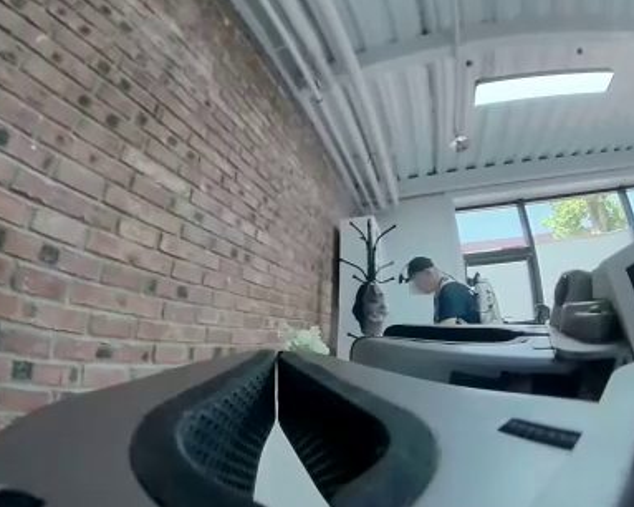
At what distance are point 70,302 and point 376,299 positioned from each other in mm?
1303

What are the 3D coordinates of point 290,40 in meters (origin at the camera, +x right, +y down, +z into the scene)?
(-0.102, -1.134, 1.061)

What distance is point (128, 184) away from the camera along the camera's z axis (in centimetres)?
48.1

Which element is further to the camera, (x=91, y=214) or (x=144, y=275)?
(x=144, y=275)

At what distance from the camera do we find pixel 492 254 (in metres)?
2.79

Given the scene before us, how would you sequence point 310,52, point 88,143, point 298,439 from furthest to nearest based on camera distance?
point 310,52 > point 88,143 > point 298,439

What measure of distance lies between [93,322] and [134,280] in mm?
138

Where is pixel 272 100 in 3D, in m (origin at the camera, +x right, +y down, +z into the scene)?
(-0.222, -0.829, 1.188)

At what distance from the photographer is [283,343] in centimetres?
116.1

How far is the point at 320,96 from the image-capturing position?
1.48 m

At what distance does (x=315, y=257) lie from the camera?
1598 mm

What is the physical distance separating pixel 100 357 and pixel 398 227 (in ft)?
9.83

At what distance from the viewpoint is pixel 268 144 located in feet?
3.71

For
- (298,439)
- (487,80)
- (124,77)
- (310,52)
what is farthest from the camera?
(487,80)

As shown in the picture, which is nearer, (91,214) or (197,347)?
(91,214)

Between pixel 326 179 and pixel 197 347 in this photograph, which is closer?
pixel 197 347

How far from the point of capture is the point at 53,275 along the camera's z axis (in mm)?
325

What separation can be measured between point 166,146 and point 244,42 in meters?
0.83

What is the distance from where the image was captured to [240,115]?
3.026 feet

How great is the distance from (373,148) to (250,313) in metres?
1.89

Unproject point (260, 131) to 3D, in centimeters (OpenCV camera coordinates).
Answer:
(-25.3, -57.3, 106.6)

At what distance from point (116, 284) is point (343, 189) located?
7.186 ft

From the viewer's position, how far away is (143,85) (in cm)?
49.0
